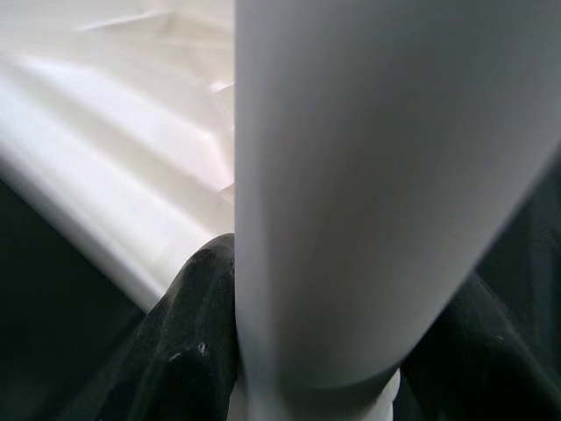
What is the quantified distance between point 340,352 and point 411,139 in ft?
0.12

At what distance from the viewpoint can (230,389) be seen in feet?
0.20

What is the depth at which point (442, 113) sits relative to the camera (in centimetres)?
5.2

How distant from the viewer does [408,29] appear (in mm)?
48

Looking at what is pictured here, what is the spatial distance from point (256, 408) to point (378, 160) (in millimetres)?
51

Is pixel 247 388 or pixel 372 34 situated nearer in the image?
pixel 372 34

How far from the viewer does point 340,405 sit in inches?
2.49

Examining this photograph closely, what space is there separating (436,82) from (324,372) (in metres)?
0.05

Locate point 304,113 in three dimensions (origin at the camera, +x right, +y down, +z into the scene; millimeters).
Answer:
(3, -13, 48)

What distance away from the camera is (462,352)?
57 mm

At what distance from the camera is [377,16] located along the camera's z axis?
4.6 centimetres

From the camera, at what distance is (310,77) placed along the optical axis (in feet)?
0.15

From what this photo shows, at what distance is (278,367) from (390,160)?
1.56 inches

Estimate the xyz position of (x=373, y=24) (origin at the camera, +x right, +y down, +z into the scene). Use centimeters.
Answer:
(1.2, -2.4, 4.6)

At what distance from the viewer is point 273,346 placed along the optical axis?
0.06 meters

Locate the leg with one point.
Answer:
(378, 175)
